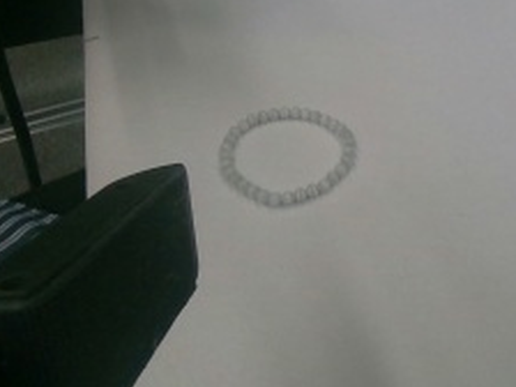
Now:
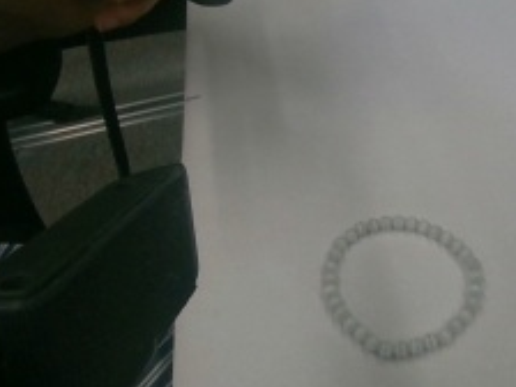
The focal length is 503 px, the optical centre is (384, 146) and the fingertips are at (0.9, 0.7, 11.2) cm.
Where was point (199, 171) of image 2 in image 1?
[103, 93]
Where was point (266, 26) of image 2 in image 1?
out of view
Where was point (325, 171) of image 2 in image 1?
[220, 83]
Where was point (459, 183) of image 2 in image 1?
[336, 82]
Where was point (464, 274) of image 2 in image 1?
[340, 142]
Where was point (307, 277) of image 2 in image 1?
[205, 157]
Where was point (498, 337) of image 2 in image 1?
[368, 182]
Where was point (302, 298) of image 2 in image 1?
[202, 172]
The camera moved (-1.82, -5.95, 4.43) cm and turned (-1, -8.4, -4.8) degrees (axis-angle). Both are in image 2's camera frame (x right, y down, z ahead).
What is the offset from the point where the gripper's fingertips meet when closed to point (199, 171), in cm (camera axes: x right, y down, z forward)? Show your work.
Match in image 1: (103, 93)
Lens distortion: small
Without the rotation = (103, 93) rotated by (1, 8.4, 4.8) degrees = (198, 69)
Parallax in y = 69 - 171 = -102 px
Pixels from centre = 69 - 146 = -77 px
Depth = (focal length * move down - pixels from centre * move ahead) / parallax = (503 * (-5.95) - (-77) * 4.43) / (-102) = (-2992.85 - (-341.11)) / (-102) = -2651.74 / (-102) = 26.0 cm
Right of the camera = (x - centre x) * depth / focal length = (199 - 384) * 26.0 / 503 = -9.6 cm
Down from the camera = (y - centre y) * depth / focal length = (171 - 146) * 26.0 / 503 = 1.3 cm
From the fingertips = (right, down, depth) - fingertips = (-9.6, 1.3, 26.0) - (0.9, 0.7, 11.2) = (-10.5, 0.6, 14.8) cm
Between the fingers? no
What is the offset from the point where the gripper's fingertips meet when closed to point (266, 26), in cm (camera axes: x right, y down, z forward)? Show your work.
Match in image 1: out of view, so can't triangulate
Depth by eye ≈ 33.8 cm
Right of the camera = (x - centre x) * depth / focal length = (266 - 384) * 33.8 / 503 = -7.9 cm
Down from the camera = (y - centre y) * depth / focal length = (26 - 146) * 33.8 / 503 = -8.1 cm
From the fingertips = (right, down, depth) - fingertips = (-7.9, -8.1, 33.8) - (0.9, 0.7, 11.2) = (-8.8, -8.8, 22.6) cm
Between the fingers? no
